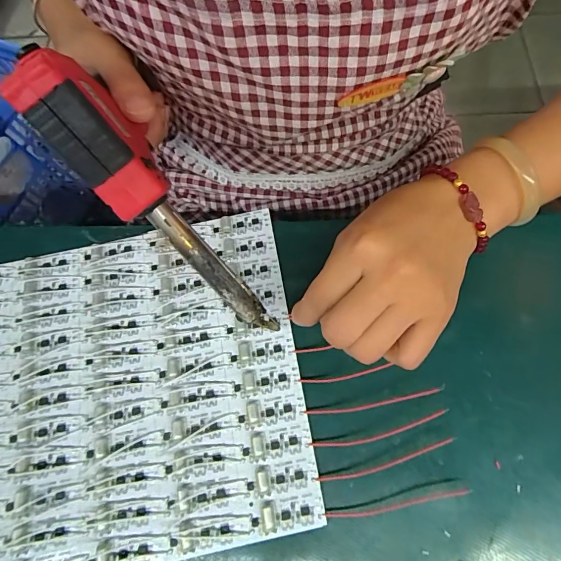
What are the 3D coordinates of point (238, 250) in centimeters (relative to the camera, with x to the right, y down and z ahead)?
(-2.8, -2.4, 28.1)

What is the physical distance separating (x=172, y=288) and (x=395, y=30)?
0.210m

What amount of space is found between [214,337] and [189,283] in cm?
4.2

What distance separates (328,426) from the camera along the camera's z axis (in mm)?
255

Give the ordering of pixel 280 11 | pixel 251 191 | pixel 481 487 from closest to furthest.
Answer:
1. pixel 280 11
2. pixel 481 487
3. pixel 251 191

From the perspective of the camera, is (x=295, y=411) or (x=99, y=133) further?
(x=295, y=411)

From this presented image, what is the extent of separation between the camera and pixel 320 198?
0.356 metres

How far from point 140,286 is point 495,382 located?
0.799ft

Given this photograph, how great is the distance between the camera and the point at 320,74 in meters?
0.196

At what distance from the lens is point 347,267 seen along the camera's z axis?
205mm

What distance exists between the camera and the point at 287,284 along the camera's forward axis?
10.77 inches

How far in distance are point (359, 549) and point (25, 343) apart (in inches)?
9.50

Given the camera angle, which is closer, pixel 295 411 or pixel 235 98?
pixel 235 98

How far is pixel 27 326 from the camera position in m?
0.288

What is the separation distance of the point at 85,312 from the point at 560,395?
1.029 feet

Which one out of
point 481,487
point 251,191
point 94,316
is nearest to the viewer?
point 481,487

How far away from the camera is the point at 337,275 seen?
0.686ft

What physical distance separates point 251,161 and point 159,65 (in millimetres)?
118

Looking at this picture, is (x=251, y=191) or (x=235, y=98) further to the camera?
(x=251, y=191)

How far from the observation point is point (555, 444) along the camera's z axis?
235 millimetres

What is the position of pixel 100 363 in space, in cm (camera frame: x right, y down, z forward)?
(-11.4, 5.0, 27.6)

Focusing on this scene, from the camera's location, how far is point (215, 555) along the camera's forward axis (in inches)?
9.68

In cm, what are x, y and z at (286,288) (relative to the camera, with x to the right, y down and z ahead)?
(0.6, 0.3, 27.3)
